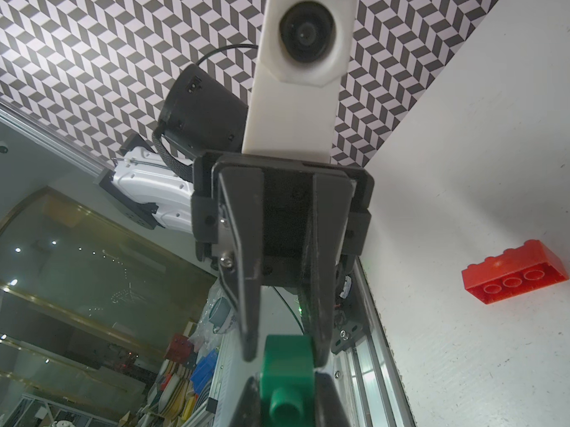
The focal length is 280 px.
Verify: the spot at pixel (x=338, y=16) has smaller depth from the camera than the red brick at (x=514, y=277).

Yes

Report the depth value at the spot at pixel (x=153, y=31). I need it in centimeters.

In camera coordinates, the spot at pixel (x=153, y=31) has a depth of 52.1 centimetres.

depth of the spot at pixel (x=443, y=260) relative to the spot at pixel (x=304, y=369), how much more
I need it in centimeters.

Compared with the spot at pixel (x=304, y=369), the spot at pixel (x=443, y=260) is farther from the lens by 23.6 centimetres.

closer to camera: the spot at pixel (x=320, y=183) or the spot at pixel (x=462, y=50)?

Between the spot at pixel (x=320, y=183) and the spot at pixel (x=462, y=50), the one that comes first in depth is the spot at pixel (x=320, y=183).

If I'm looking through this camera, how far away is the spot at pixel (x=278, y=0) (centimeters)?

The spot at pixel (x=278, y=0) lies at roughly 11.2 centimetres from the camera.

